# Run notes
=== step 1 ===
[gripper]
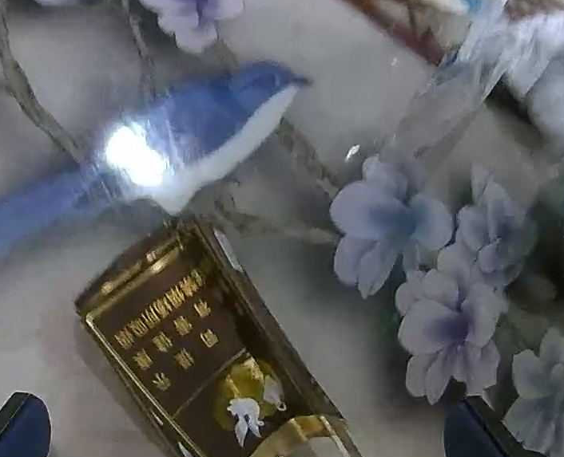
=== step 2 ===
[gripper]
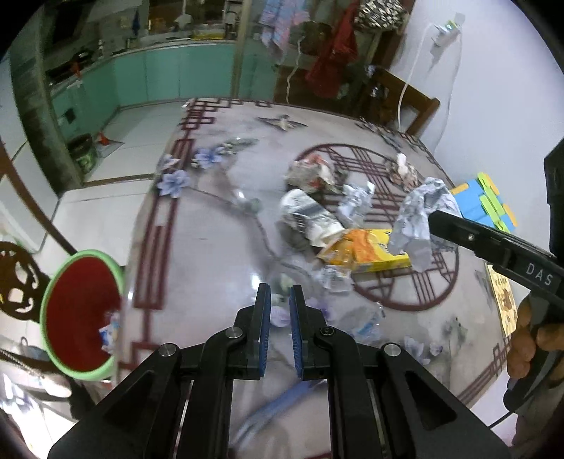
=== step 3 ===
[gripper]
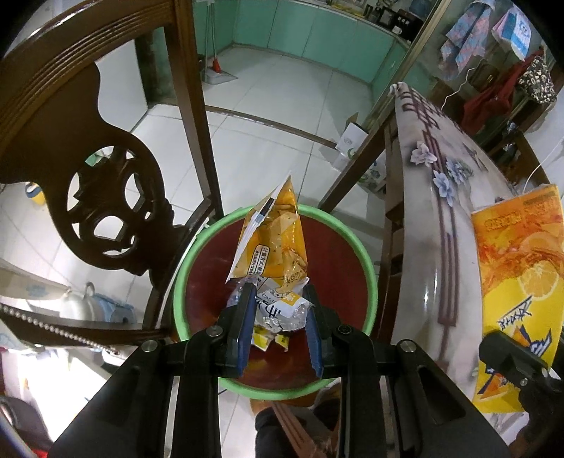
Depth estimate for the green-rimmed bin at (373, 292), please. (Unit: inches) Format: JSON {"result_in": 9.8}
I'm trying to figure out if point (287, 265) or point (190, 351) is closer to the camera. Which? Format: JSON {"result": "point (190, 351)"}
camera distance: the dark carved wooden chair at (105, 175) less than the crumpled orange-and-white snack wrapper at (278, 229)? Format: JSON {"result": false}
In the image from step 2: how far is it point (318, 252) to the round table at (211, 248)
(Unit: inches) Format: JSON {"result_in": 6.0}
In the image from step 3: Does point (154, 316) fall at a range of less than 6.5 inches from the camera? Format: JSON {"result": false}
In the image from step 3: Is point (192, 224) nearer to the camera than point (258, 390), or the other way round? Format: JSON {"result": "point (258, 390)"}
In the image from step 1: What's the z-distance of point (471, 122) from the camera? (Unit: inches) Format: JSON {"result_in": 8.6}
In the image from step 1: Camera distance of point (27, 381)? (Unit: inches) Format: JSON {"result_in": 5.0}
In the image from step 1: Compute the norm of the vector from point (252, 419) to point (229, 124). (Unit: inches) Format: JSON {"result_in": 4.0}
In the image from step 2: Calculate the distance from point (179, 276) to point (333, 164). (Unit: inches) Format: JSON {"result_in": 14.8}
